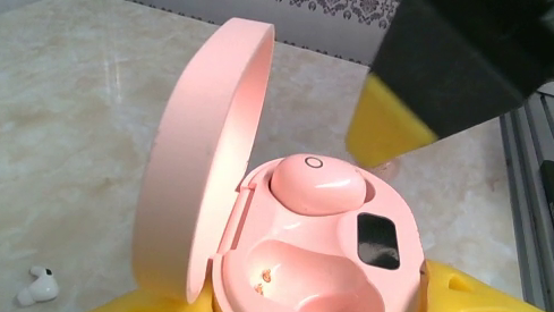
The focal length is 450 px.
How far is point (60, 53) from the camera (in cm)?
55.7
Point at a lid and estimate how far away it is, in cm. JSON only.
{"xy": [207, 127], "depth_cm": 7.1}
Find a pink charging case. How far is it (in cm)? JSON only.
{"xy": [306, 244], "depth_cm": 9.0}
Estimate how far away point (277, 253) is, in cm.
8.9
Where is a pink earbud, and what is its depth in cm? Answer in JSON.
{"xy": [312, 184], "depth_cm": 10.0}
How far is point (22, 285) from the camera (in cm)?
29.4
